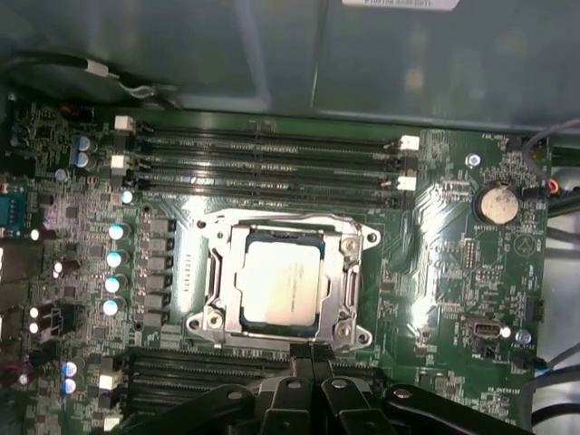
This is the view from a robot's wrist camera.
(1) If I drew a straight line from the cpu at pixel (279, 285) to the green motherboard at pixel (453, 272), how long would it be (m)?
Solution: 0.097
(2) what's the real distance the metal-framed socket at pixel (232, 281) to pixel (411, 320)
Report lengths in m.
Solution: 0.102
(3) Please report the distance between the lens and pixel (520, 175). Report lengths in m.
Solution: 0.198
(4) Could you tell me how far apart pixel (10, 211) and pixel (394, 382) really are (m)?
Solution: 0.234
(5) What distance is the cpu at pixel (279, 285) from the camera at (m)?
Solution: 0.193
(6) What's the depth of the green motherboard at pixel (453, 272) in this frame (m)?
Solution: 0.199
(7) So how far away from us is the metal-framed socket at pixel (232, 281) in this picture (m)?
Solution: 0.195
